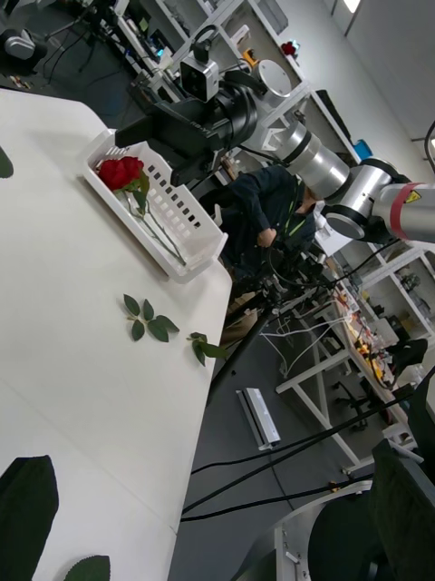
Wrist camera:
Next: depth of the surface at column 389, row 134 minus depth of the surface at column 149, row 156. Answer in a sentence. Depth-wise, the surface at column 389, row 134 exceeds the surface at column 149, row 156 by 4.01 metres.
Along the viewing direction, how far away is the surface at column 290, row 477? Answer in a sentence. The z-distance from the camera to the surface at column 290, row 477 is 2.32 metres.
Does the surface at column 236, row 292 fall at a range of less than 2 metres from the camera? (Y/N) Y
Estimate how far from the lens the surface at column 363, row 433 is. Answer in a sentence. The distance between the lens and the surface at column 363, row 433 is 4.01 metres.
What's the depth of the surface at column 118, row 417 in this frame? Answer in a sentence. Measured from the camera, the surface at column 118, row 417 is 0.49 metres away.
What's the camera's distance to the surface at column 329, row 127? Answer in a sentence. The image puts the surface at column 329, row 127 at a depth of 5.03 metres.
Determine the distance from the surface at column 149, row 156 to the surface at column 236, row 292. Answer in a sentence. A straight line from the surface at column 149, row 156 to the surface at column 236, row 292 would be 0.55 metres long.
